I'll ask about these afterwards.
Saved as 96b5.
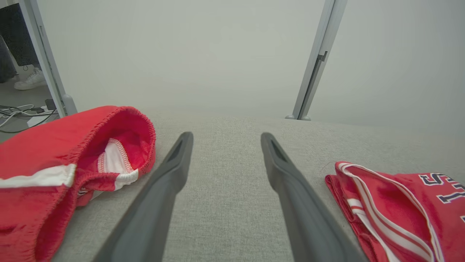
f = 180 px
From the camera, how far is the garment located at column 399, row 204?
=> 20.2 cm
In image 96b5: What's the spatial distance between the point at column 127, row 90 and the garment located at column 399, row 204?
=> 85.1 cm
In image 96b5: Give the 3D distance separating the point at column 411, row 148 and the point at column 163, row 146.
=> 50.5 cm
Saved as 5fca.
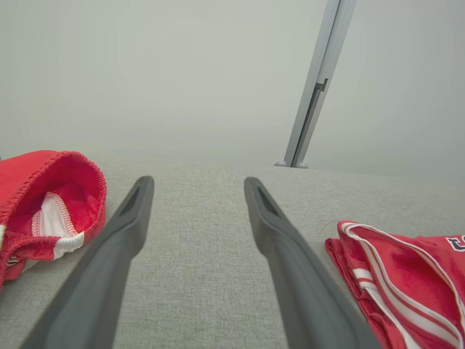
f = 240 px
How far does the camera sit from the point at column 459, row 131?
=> 77.3 cm
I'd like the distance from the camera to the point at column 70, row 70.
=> 60.0 cm
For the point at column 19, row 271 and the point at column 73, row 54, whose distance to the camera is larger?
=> The point at column 73, row 54
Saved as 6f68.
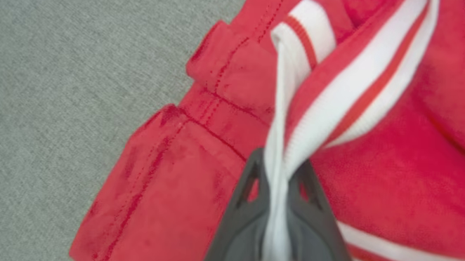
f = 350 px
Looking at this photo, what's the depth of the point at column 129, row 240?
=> 15.1 cm
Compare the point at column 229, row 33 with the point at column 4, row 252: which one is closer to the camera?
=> The point at column 229, row 33
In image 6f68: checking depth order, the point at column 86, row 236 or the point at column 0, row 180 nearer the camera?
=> The point at column 86, row 236
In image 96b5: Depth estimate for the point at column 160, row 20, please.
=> 59.4 cm
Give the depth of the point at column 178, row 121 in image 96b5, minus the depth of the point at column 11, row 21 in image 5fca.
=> -13.3 cm
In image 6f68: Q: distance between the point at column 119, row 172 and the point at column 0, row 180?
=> 8.8 cm
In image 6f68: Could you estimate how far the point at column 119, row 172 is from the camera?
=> 15.5 cm
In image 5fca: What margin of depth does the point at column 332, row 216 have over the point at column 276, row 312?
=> 12.7 cm
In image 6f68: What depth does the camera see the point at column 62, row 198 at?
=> 18.2 cm
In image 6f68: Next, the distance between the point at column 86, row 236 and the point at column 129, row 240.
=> 2.1 cm
